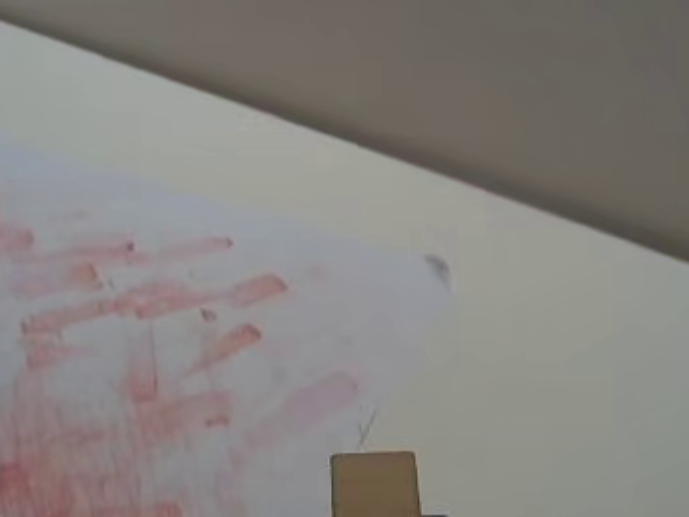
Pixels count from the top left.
Distance (the surface at (184,0), the surface at (88,124)):
74 mm
the surface at (338,290) / the surface at (146,352) distance:
75 mm
farther from viewpoint the surface at (88,124) vs the surface at (338,290):
the surface at (88,124)
nearest pick (the surface at (622,148), the surface at (146,86)):
the surface at (622,148)
range to the surface at (184,0):
386 mm
range to the surface at (146,352):
278 mm
estimated depth of the surface at (584,462):
251 mm
